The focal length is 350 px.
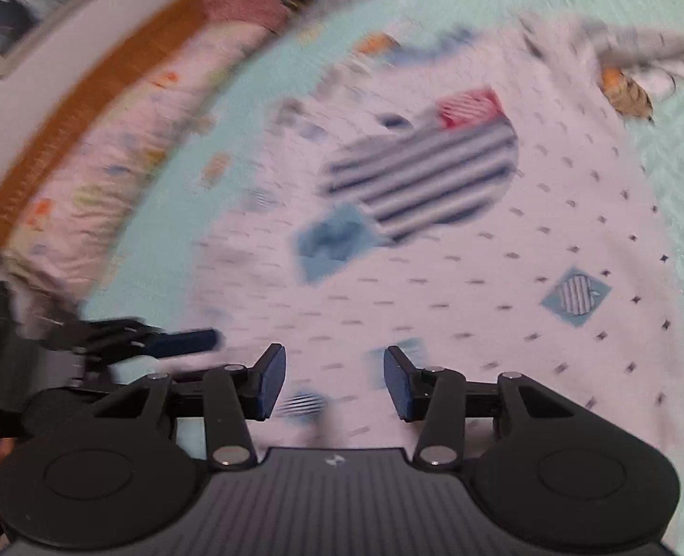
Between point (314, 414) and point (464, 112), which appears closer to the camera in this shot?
point (314, 414)

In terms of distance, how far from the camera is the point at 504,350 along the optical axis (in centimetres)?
15.3

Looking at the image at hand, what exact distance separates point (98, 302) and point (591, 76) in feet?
2.877

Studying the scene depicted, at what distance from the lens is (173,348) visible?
0.241 m

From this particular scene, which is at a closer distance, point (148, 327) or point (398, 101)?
point (148, 327)

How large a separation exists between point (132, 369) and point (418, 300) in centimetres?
34.6

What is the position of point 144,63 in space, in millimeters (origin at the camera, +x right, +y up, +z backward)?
(-966, 1044, -1291)

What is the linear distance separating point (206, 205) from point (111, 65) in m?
1.415

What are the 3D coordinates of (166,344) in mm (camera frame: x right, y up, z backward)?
(-131, -50, -238)

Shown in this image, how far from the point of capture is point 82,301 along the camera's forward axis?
2.362 feet

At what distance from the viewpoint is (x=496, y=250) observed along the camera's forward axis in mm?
183

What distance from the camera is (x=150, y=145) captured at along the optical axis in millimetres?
865

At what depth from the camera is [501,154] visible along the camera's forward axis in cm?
21.5

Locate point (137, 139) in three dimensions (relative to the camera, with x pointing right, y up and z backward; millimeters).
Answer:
(-591, 398, -839)

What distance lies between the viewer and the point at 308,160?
14.16 inches

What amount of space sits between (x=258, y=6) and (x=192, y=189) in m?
1.078

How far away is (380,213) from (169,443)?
0.730ft

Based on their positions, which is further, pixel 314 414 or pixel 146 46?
pixel 146 46

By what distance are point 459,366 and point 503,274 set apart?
0.177ft

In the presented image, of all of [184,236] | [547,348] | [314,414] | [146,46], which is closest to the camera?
[547,348]

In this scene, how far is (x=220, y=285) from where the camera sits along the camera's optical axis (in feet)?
1.028

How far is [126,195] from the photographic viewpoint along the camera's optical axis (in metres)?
0.823

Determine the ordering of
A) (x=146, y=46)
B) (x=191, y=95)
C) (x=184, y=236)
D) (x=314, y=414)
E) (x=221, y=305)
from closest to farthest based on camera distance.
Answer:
(x=314, y=414), (x=221, y=305), (x=184, y=236), (x=191, y=95), (x=146, y=46)
